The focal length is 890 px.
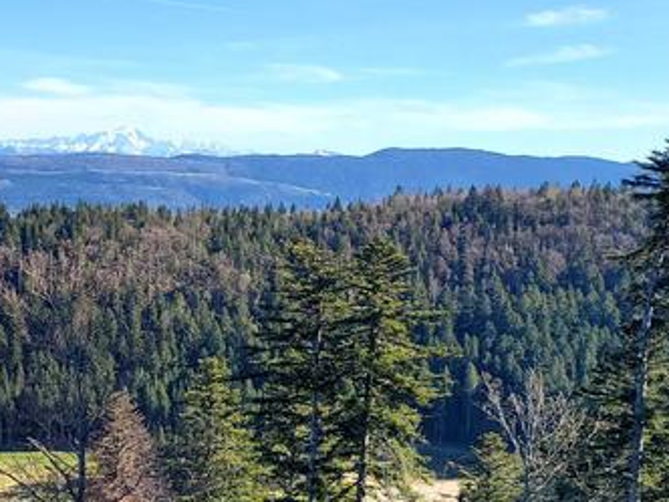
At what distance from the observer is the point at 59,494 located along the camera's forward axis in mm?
11451

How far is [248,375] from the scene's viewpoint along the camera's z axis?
2143 centimetres

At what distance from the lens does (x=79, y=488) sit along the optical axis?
10.9 metres

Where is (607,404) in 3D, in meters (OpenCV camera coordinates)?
(5.07, 2.91, 16.93)

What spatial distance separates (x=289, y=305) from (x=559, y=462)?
7.22 meters

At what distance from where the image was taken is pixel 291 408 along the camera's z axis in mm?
21192

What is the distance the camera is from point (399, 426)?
2075 centimetres

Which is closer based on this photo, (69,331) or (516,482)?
(69,331)

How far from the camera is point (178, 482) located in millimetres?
24235

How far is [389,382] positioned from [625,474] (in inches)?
249

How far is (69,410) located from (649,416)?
34.0 feet

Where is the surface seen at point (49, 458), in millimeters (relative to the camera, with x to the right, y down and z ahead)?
(-3524, 2568, 10604)

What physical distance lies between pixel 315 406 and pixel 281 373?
1177 millimetres

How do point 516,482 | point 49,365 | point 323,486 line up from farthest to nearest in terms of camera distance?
point 516,482 → point 323,486 → point 49,365

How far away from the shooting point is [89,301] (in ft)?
53.7

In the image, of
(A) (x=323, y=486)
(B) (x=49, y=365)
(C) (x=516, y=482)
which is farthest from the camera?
(C) (x=516, y=482)

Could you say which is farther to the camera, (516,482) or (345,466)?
(516,482)

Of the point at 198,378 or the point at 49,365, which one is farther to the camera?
the point at 198,378

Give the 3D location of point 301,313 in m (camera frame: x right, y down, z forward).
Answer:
(-0.82, 1.54, 21.40)

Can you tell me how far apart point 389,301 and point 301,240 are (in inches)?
103

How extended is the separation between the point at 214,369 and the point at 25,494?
13.7 metres

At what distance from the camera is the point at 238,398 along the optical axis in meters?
25.2

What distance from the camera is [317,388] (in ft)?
67.7
